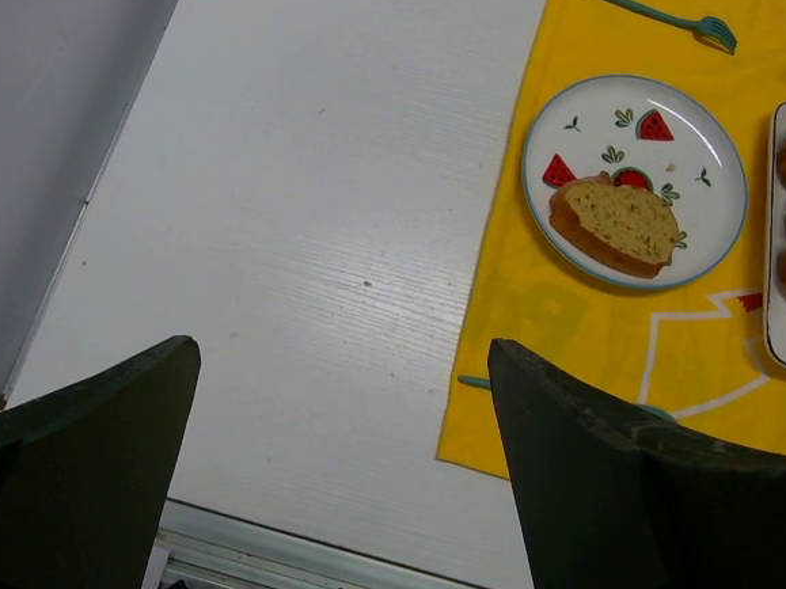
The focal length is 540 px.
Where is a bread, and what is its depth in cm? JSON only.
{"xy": [625, 227], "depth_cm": 44.7}
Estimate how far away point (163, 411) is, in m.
0.126
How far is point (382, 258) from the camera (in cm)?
46.3
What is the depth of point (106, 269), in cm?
45.2
